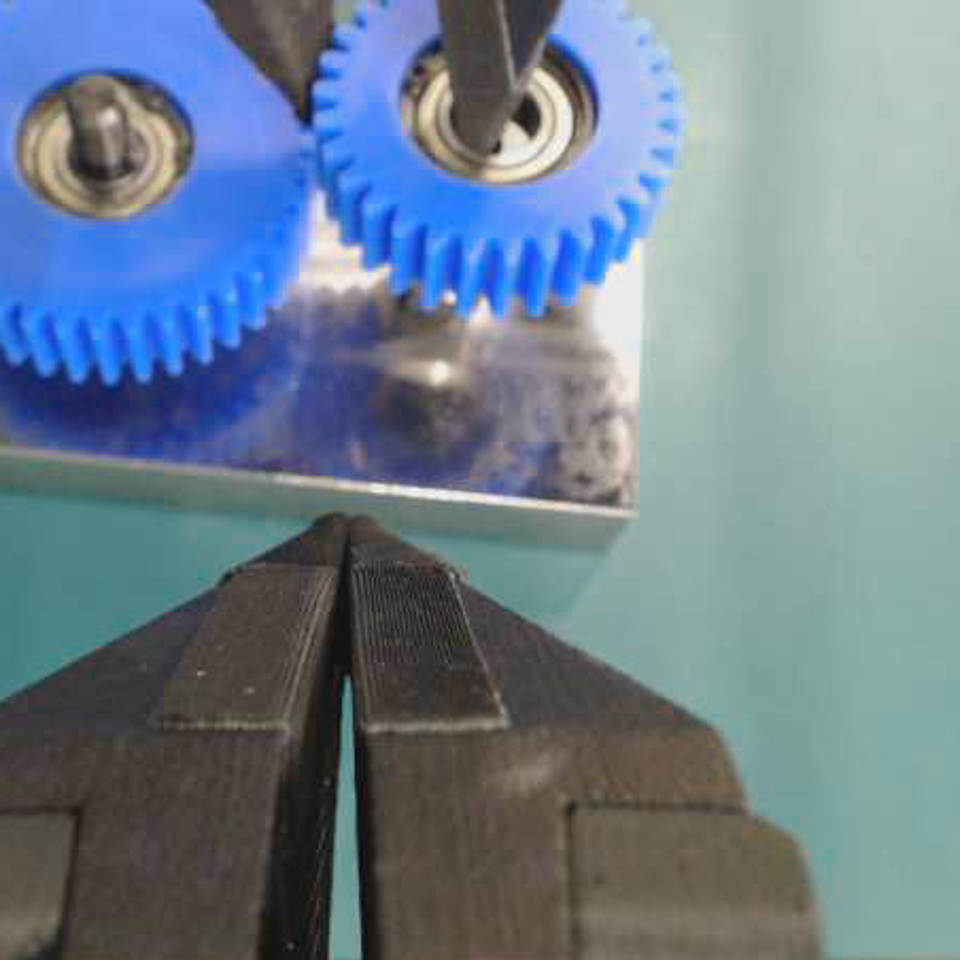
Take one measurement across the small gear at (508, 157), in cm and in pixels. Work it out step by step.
Real span: about 6.0 cm
Edges: (319, 157), (674, 157)
Span in pixels = 674 - 319 = 355 px
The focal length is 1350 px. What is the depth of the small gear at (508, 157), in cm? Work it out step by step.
Depth = focal length * real span / span in pixels = 1350 * 6.0 / 355 = 22.8 cm
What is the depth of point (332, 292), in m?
0.296
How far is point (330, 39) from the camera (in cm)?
23.1
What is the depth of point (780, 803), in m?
0.284
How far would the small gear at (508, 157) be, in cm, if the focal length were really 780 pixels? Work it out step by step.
Depth = focal length * real span / span in pixels = 780 * 6.0 / 355 = 13.2 cm
